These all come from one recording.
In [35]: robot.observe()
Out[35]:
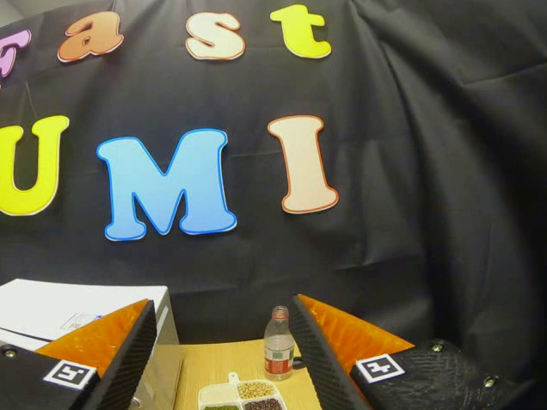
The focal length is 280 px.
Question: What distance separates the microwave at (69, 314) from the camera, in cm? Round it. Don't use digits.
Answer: Thirty-four centimetres.

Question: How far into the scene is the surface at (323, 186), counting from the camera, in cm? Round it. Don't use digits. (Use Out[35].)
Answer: Seventy-six centimetres.

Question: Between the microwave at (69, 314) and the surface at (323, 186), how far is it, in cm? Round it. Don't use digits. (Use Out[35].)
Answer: Seventy centimetres.

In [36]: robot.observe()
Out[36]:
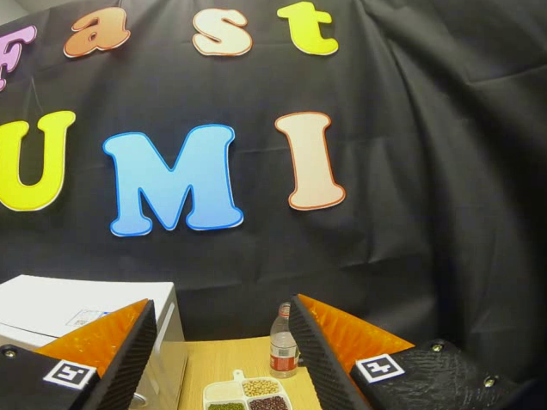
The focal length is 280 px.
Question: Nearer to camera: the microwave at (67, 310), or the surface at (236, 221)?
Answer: The microwave at (67, 310).

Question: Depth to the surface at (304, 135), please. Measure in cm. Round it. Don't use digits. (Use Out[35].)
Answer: Seventy-five centimetres.

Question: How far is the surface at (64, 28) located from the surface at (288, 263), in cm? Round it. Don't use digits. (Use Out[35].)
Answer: One hundred eleven centimetres.

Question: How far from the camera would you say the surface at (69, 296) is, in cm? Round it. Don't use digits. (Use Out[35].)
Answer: Forty-one centimetres.

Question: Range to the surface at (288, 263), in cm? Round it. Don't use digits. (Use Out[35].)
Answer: Seventy-four centimetres.

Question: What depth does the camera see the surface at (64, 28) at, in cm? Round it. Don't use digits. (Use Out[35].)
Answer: Fifty-one centimetres.

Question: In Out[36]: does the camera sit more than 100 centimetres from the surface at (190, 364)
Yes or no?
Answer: No.

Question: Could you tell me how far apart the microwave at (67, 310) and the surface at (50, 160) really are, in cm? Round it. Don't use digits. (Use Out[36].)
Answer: Forty-eight centimetres.

